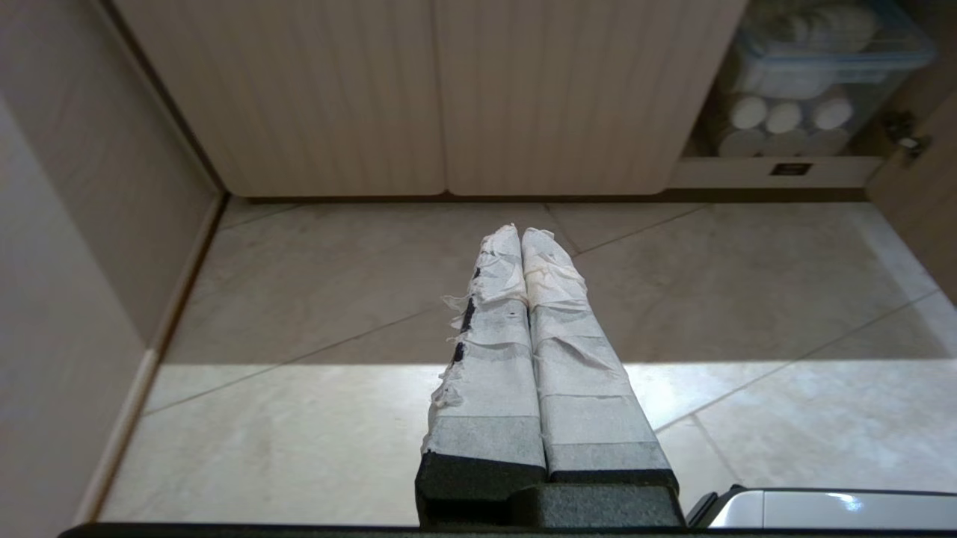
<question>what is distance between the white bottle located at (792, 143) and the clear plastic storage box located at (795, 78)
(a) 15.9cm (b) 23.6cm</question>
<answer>a</answer>
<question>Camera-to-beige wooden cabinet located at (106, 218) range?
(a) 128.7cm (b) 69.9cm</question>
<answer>b</answer>
